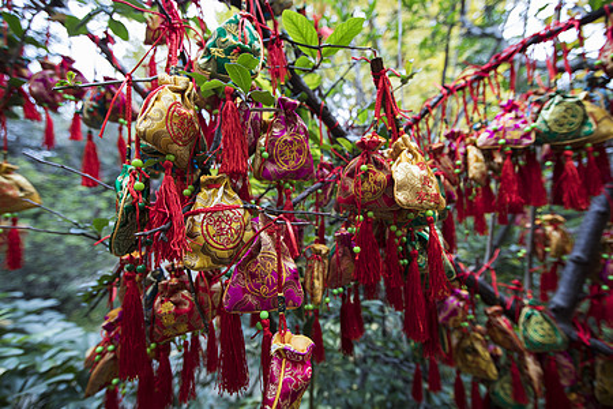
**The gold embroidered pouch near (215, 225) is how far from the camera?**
Roughly 32.3 centimetres from the viewpoint.

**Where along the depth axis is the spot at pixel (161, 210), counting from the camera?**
33.0 centimetres.

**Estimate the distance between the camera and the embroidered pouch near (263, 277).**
Around 34.6 centimetres.

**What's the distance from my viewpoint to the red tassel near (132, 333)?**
I'd estimate 36.4 centimetres.

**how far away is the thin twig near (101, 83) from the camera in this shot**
I'd estimate 31.2 centimetres.

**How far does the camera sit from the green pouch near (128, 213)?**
That's 32.6 centimetres.

